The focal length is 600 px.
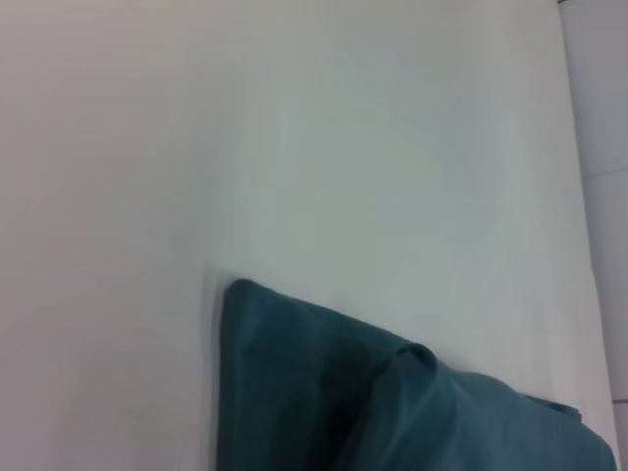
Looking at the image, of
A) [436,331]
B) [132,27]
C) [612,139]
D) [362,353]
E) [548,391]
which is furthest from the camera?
[612,139]

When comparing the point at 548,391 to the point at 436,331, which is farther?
the point at 548,391

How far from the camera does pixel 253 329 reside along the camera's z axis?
190 mm

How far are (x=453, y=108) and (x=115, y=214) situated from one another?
0.342m

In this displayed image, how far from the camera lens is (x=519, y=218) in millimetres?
572

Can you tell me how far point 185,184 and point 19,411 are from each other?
0.262ft

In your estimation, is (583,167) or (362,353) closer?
(362,353)

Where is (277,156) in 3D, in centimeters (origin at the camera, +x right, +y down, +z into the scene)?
(-1.2, -3.2, 22.7)

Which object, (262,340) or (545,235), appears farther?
(545,235)

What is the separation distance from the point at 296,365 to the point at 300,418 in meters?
0.018

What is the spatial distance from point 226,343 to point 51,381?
0.191ft

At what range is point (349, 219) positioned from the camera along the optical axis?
26.9 centimetres

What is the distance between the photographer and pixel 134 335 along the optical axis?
154 millimetres

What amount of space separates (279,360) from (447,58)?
335 millimetres

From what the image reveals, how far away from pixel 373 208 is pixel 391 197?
0.024 meters

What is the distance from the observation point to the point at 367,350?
23.8 centimetres

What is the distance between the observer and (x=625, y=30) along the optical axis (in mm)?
1088

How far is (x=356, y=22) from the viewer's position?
1.038 feet

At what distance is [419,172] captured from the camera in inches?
14.04

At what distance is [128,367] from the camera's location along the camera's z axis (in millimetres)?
151

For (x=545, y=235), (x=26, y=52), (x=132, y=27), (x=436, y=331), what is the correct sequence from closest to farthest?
(x=26, y=52)
(x=132, y=27)
(x=436, y=331)
(x=545, y=235)

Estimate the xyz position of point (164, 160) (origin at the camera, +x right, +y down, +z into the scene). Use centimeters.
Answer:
(-4.2, -2.3, 17.5)

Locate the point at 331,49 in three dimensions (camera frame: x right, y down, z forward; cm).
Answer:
(1.1, -9.0, 28.4)
